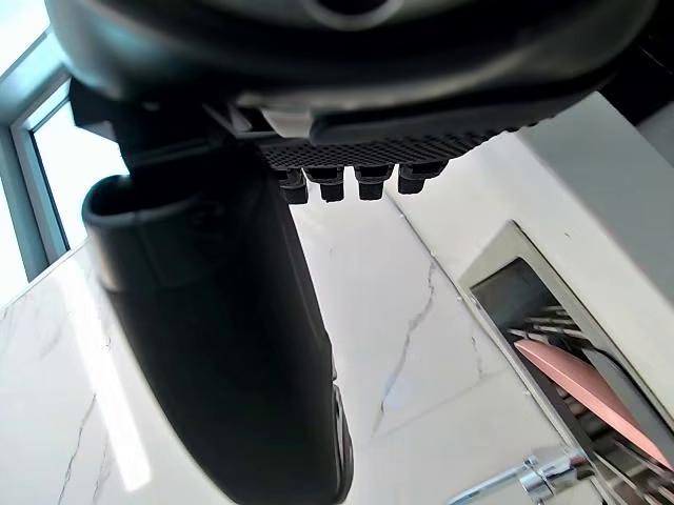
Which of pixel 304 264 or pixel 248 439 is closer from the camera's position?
pixel 248 439

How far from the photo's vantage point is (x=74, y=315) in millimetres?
848

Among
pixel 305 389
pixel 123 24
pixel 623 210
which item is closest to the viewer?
pixel 123 24

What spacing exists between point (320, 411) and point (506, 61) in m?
0.069

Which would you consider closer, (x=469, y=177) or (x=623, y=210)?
(x=623, y=210)

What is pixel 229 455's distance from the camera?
0.059 meters

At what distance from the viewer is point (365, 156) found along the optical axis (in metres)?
0.089

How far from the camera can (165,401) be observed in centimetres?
5.3

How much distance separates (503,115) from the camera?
5.3cm

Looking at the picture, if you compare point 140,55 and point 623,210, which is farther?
point 623,210

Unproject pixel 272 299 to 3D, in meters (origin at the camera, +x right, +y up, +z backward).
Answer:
(-0.012, -0.008, -0.055)

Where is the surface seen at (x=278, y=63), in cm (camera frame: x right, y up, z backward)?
(-0.9, 2.6, -4.3)

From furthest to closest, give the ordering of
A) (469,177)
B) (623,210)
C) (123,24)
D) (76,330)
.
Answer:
1. (76,330)
2. (469,177)
3. (623,210)
4. (123,24)

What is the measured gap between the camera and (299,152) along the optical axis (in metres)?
0.086

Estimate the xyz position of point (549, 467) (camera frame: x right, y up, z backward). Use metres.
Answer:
(0.296, -0.305, -0.453)

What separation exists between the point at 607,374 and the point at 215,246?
234mm

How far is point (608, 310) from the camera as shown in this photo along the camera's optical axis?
0.156 meters

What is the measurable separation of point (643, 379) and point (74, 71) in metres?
0.242

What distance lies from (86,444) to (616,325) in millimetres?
1040

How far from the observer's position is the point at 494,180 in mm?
188

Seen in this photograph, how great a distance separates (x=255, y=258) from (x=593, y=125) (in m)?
0.153

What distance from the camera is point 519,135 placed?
0.141 metres

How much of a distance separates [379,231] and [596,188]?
58.2cm
